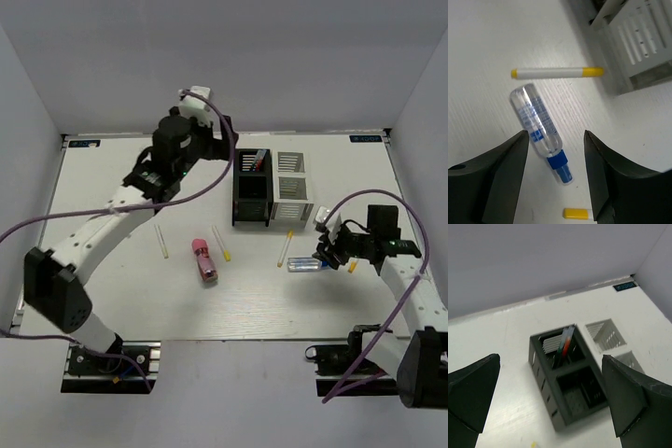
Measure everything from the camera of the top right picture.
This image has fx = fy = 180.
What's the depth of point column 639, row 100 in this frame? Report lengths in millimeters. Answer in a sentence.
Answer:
The range from the camera to point column 639, row 100 is 267mm.
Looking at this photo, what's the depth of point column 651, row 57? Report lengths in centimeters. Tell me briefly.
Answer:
Measured from the camera, point column 651, row 57 is 18.9cm away.
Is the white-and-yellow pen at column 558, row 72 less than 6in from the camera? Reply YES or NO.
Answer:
NO
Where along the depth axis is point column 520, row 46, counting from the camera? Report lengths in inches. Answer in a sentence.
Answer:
The z-distance from the camera to point column 520, row 46 is 9.6in.
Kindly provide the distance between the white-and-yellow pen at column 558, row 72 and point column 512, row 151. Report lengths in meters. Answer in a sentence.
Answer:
As the crow flies, the white-and-yellow pen at column 558, row 72 to point column 512, row 151 is 0.163m.
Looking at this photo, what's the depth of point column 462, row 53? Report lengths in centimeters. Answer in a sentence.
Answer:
The z-distance from the camera to point column 462, row 53 is 23.3cm.
